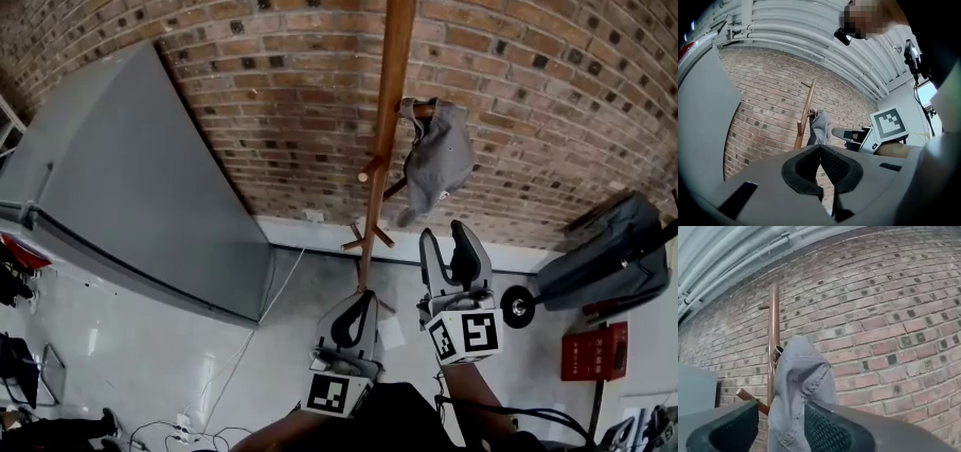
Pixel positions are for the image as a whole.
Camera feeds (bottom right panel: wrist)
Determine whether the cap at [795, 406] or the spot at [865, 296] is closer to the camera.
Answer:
cap at [795, 406]
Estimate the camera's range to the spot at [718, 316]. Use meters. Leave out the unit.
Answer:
0.940
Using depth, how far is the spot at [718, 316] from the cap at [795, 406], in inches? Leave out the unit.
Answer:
51.8
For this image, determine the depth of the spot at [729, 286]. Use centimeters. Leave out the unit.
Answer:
112.0
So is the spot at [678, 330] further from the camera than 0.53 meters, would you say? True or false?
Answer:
True
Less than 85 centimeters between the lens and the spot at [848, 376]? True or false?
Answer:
True
